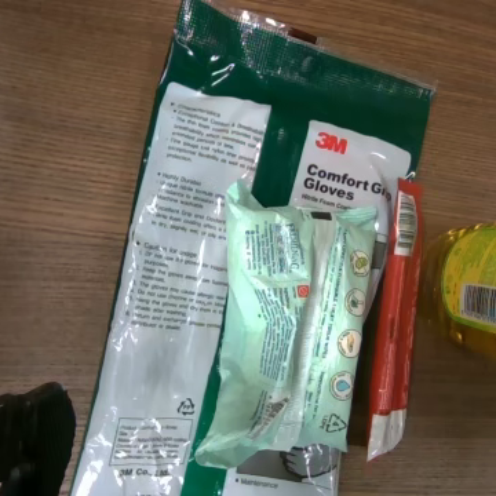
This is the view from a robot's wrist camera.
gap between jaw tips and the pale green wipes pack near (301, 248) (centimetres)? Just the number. 10.5
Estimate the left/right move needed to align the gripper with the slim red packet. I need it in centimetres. 4.5 to the right
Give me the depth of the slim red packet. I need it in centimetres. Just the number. 23.2
